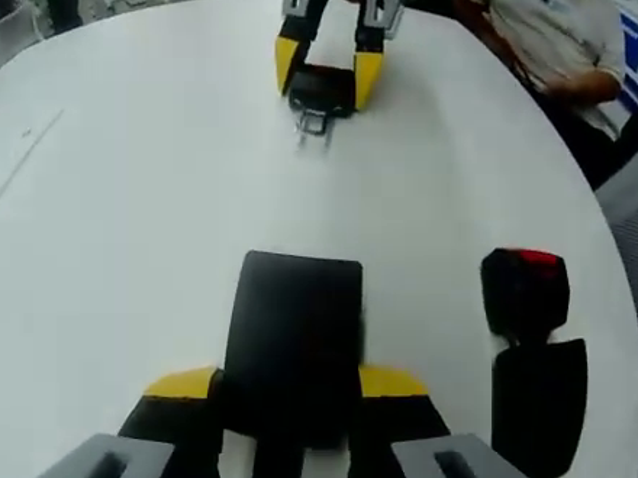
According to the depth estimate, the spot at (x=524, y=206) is 205 mm from the camera.
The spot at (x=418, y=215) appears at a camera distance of 188 mm.
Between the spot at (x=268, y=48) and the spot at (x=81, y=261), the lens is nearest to the spot at (x=81, y=261).
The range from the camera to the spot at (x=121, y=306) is 136 mm.
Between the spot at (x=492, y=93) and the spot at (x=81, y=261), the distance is 439 mm.
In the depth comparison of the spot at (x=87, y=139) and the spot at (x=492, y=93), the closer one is the spot at (x=87, y=139).
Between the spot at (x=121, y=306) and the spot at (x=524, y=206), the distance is 283 mm.
